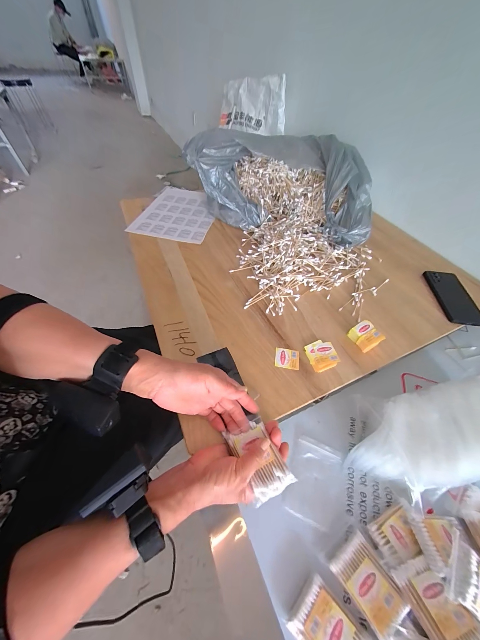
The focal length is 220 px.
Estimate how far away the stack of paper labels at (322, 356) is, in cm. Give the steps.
Edge pixels: (315, 341), (329, 369)
Actual size ≈ 5.8 cm
Apparent size = √((329 - 315)² + (369 - 341)²) = 31 px
Depth = focal length · actual size / apparent size = 220 · 5.8 / 31 = 41.2 cm
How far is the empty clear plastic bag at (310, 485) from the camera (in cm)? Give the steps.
Edge pixels: (313, 439), (313, 526)
Actual size ≈ 13.4 cm
Apparent size = 526 - 439 = 87 px
Depth = focal length · actual size / apparent size = 220 · 13.4 / 87 = 33.9 cm
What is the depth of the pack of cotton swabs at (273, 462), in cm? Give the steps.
Edge pixels: (224, 431), (266, 502)
Actual size ≈ 10.8 cm
Apparent size = √((266 - 224)² + (502 - 431)²) = 82 px
Depth = focal length · actual size / apparent size = 220 · 10.8 / 82 = 29.0 cm
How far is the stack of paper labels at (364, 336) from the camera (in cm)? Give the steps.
Edge pixels: (355, 325), (376, 346)
Actual size ≈ 5.7 cm
Apparent size = √((376 - 355)² + (346 - 325)²) = 30 px
Depth = focal length · actual size / apparent size = 220 · 5.7 / 30 = 41.8 cm
